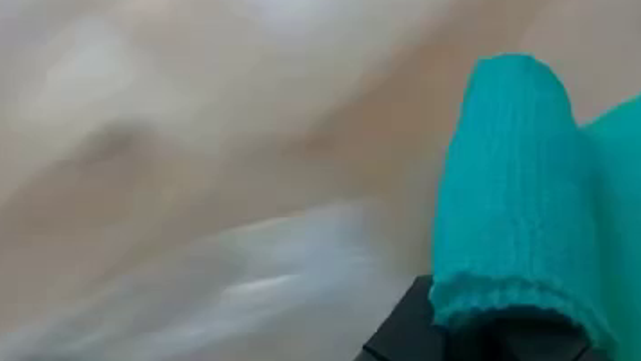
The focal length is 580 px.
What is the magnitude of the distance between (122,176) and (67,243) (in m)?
0.025

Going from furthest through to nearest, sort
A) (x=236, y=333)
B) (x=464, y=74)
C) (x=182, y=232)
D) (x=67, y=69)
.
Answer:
(x=67, y=69) → (x=464, y=74) → (x=182, y=232) → (x=236, y=333)

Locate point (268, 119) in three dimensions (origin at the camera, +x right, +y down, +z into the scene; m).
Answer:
(-0.016, -0.019, 0.189)

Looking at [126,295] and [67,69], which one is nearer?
[126,295]

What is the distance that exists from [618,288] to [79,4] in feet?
0.705

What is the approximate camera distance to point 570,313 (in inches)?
3.07

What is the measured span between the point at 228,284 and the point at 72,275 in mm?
43

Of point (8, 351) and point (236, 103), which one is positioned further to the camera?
point (236, 103)

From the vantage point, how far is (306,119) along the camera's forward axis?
0.187 metres

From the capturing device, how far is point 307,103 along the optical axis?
7.55 inches

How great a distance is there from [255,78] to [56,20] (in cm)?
8.6

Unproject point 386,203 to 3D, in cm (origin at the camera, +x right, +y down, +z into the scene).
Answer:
(1.9, 0.7, 16.5)

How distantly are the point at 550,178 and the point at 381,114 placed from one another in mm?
86

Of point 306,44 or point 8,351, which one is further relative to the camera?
point 306,44

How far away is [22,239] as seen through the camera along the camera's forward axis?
17.4 centimetres

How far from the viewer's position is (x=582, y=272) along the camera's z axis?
87 mm

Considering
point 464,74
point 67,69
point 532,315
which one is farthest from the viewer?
point 67,69

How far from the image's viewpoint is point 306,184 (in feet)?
0.565

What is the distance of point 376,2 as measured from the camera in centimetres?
21.8

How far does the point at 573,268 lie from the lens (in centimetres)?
8.7

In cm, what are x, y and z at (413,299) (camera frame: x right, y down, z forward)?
(1.5, 1.9, 9.1)

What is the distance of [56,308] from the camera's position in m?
0.159
